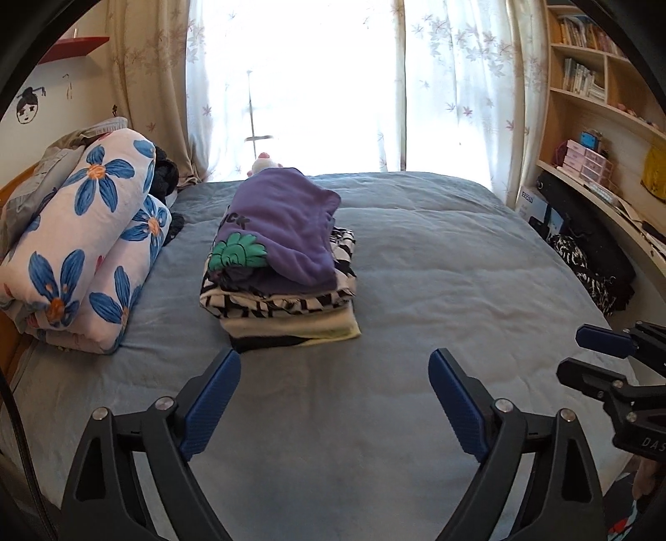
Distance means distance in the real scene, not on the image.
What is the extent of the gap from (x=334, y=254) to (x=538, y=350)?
516mm

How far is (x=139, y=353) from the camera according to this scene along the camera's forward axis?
44.9 cm

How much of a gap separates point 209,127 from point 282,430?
1.35m

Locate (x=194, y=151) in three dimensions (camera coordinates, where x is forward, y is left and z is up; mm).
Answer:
(1071, 713, 684)

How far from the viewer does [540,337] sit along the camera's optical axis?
0.46 metres

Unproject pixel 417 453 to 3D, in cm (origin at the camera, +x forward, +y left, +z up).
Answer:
(31.0, -13.0, -25.7)

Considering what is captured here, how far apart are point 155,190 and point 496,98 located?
166.6 cm

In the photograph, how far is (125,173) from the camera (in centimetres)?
50.7

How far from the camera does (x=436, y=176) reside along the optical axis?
1.18 metres

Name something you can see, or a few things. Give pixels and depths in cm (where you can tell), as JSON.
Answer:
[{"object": "rolled blue-flowered quilt", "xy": [83, 246]}, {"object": "grey-blue bedspread", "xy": [416, 258], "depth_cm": 68.3}]

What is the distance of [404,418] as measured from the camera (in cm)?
35.9

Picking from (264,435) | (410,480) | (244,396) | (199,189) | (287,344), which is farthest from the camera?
(199,189)

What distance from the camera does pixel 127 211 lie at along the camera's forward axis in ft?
1.82

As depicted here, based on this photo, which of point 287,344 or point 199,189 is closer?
point 287,344

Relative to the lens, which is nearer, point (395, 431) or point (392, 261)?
point (395, 431)

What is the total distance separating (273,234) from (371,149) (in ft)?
3.29

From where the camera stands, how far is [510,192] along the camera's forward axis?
1135mm

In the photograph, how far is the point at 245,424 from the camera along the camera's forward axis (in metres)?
0.35
